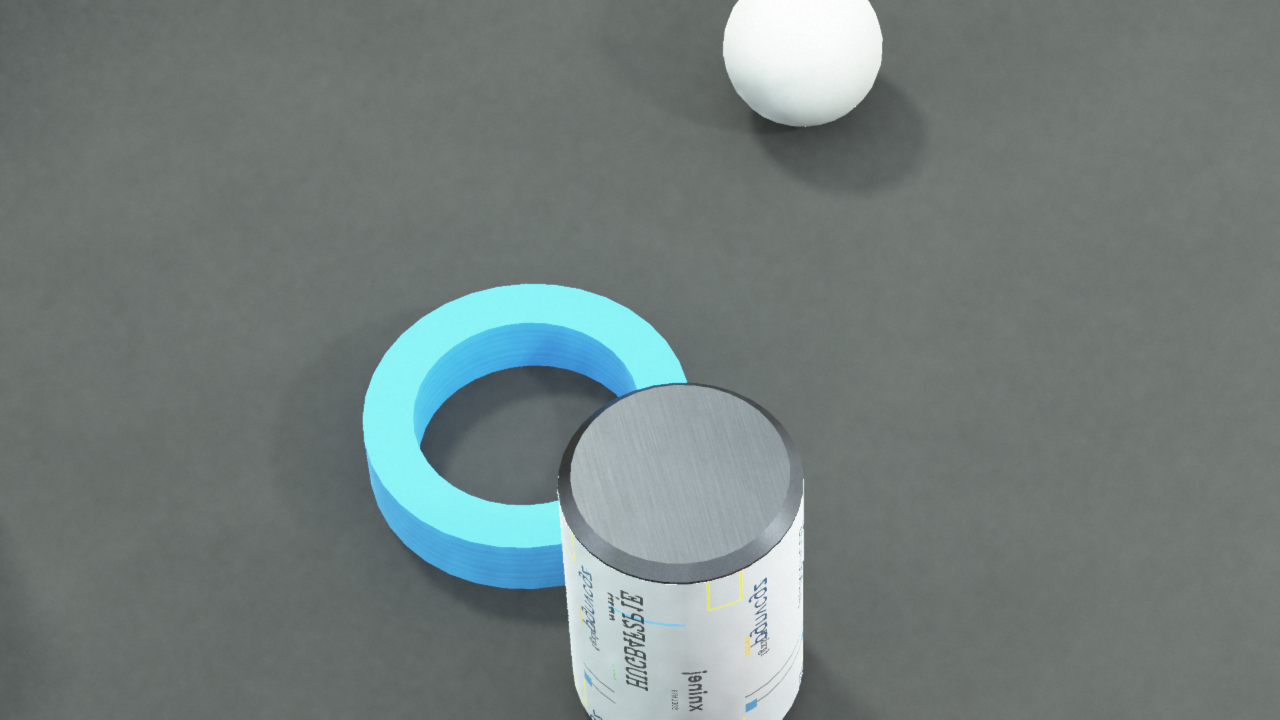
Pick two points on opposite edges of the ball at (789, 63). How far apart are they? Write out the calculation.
True size ≈ 5.5 cm
Endpoints: (725, 63), (880, 63)
Size in the image = 880 − 725 = 155 px
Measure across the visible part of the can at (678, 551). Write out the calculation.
True size ≈ 7.2 cm
Endpoints: (563, 551), (802, 551)
Size in the image = 802 − 563 = 239 px
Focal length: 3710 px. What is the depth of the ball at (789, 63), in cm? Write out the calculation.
Depth = focal length × true size / size in the image = 3710 × 5.5 / 155 = 131.6 cm
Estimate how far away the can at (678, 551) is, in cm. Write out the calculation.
Depth = focal length × true size / size in the image = 3710 × 7.2 / 239 = 111.8 cm
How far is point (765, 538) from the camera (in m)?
1.099
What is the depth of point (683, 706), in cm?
114.8
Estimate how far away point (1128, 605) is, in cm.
121.0
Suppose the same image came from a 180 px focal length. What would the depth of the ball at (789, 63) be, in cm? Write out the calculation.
Depth = focal length × true size / size in the image = 180 × 5.5 / 155 = 6.4 cm
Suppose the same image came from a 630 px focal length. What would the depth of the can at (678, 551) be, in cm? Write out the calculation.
Depth = focal length × true size / size in the image = 630 × 7.2 / 239 = 19.0 cm
